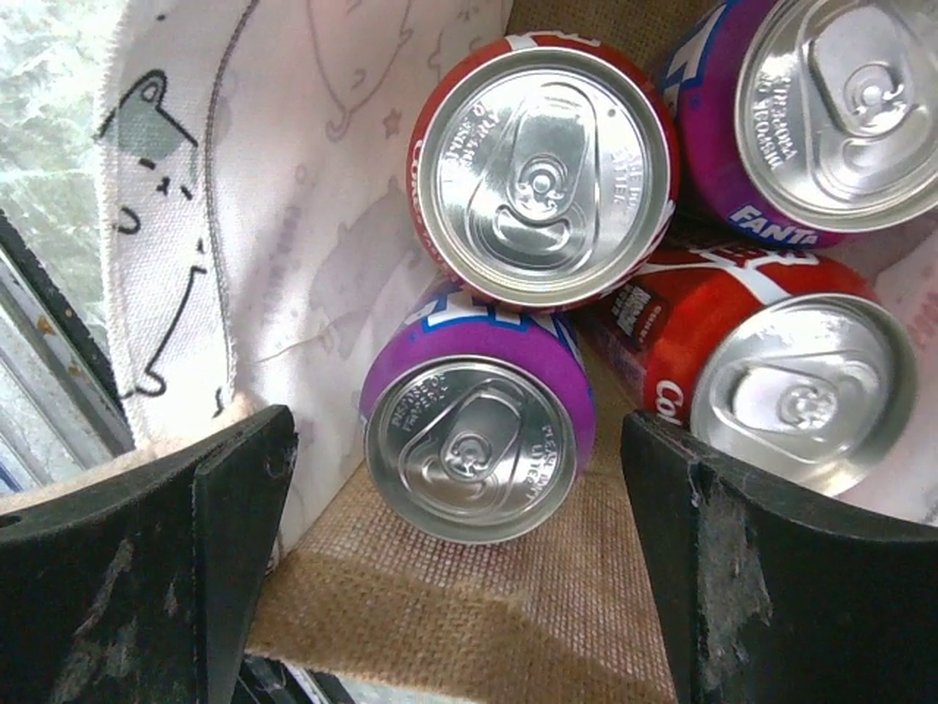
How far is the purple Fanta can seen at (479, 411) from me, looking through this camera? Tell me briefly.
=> Roughly 5.6 inches.
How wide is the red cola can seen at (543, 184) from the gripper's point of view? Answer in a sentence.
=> It measures about 2.3 inches.
